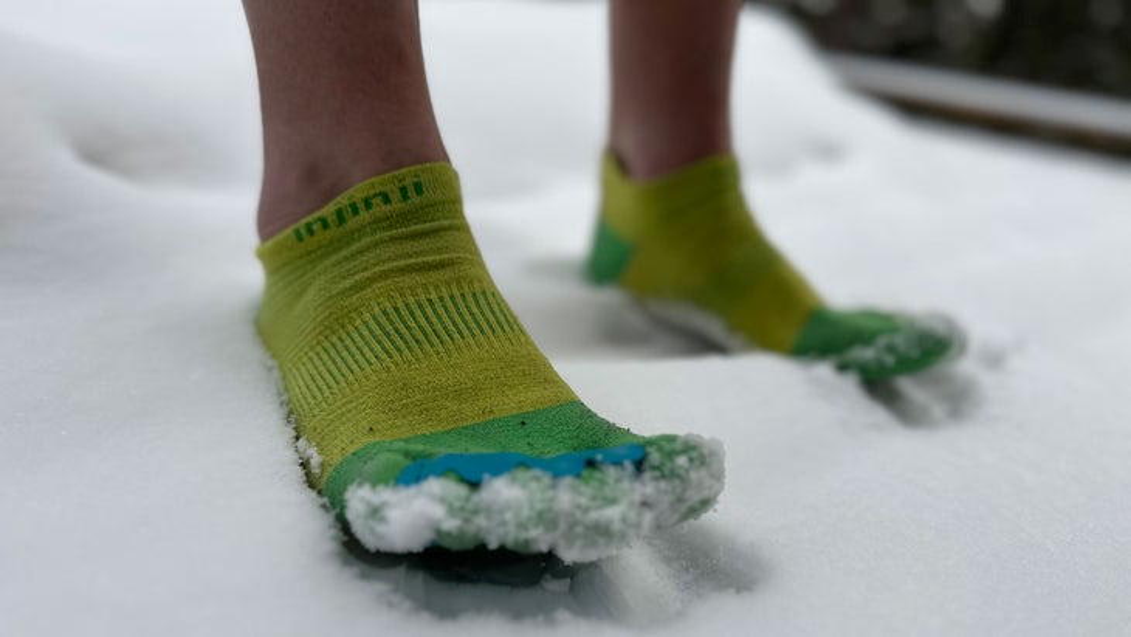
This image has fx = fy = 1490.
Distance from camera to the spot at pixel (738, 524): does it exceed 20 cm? Yep.
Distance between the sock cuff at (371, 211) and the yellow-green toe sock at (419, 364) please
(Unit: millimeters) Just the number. 56
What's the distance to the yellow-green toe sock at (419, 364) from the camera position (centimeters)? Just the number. 43.8
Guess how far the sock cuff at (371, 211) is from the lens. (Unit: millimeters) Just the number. 463
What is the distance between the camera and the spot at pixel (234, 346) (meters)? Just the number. 0.499
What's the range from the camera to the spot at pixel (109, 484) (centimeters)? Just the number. 41.7
